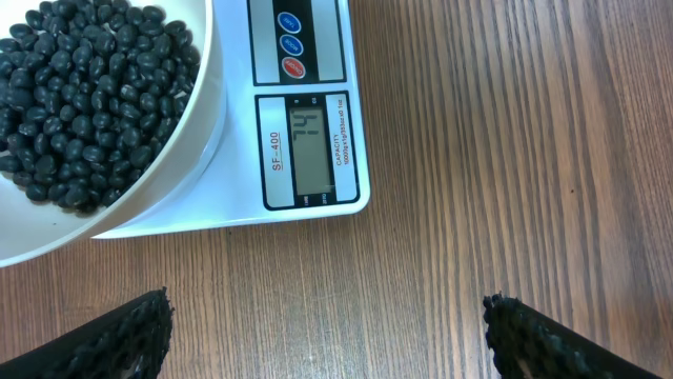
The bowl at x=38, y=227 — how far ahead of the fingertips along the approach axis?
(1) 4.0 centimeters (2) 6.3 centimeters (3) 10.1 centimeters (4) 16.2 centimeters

2

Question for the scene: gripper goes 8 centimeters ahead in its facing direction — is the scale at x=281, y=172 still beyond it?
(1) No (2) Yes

2

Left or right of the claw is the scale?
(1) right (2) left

2

